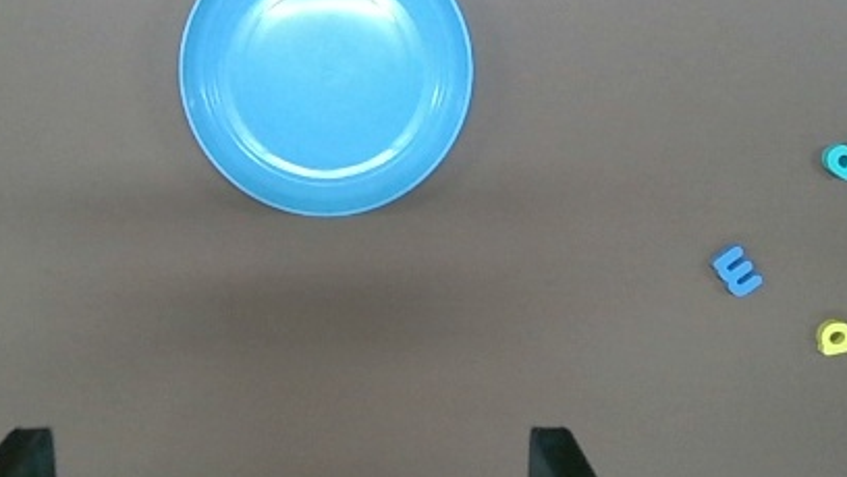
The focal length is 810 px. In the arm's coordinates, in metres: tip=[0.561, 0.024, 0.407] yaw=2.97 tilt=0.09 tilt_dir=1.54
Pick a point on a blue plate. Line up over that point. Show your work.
Blue plate: pixel (326, 48)
Going straight down, the gripper lands at: (323, 129)
Error right in the picture ≈ 0.004 m
Error up in the picture ≈ 0.057 m
Picture right, in the arm's axes = (cos(yaw), sin(yaw)) = (cos(2.97), sin(2.97)) = (-0.985, 0.171)
Picture up, in the arm's axes = (-sin(yaw), cos(yaw)) = (-0.171, -0.985)
Move = error right · picture right + error up · picture up = 0.004 · (-0.985, 0.171) + 0.057 · (-0.171, -0.985) = (-0.014, -0.055) m
New position = tip + move = (0.561, 0.024) + (-0.014, -0.055) = (0.547, -0.031) m
Distance to move = √((-0.014)² + (-0.055)²) = 0.057 m
Lined up before the move (within 0.02 m)? 0.057 ≥ 0.02, so no
